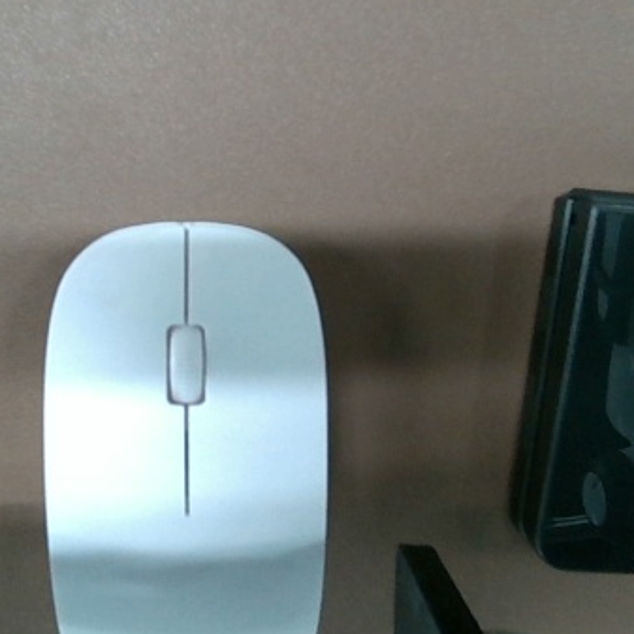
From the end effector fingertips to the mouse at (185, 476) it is 2.5 cm.
